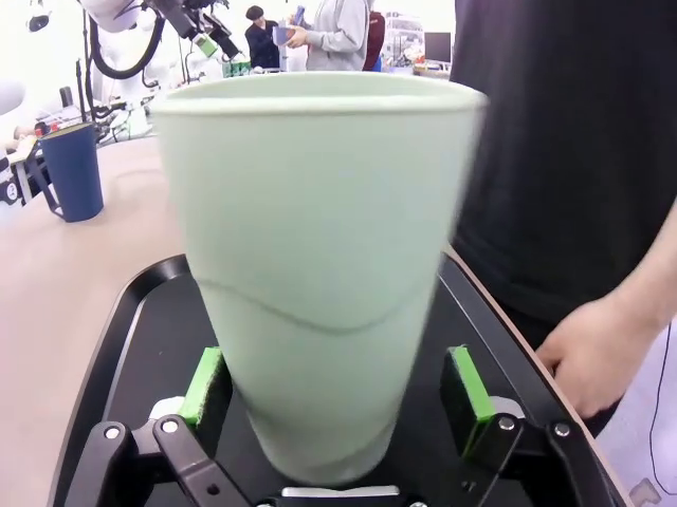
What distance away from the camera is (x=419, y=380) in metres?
0.217

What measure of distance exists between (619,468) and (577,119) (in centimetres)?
128.5

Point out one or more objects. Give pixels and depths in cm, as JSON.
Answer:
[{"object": "tumbler", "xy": [318, 265], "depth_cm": 7.9}]

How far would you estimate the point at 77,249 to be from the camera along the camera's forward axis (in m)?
0.351

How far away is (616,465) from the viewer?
906mm

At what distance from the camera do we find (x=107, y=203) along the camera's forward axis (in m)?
0.459

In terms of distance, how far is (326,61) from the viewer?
5.993 ft

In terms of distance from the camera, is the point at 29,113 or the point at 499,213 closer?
the point at 499,213

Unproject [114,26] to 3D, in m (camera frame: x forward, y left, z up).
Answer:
(0.540, 0.429, 0.450)

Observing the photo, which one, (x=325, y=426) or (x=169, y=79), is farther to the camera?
(x=169, y=79)

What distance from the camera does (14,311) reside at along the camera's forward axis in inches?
10.24

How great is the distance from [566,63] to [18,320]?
495 millimetres

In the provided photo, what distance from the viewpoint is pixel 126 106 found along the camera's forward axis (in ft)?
4.837

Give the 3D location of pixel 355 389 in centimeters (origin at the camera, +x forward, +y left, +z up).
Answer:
(10.8, -0.5, -3.7)

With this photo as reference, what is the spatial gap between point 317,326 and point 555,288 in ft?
0.890

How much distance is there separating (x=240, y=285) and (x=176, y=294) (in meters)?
0.228

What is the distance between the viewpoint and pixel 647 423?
3.327 ft

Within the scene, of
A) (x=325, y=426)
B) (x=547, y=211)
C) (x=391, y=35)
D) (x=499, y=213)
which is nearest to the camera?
(x=325, y=426)
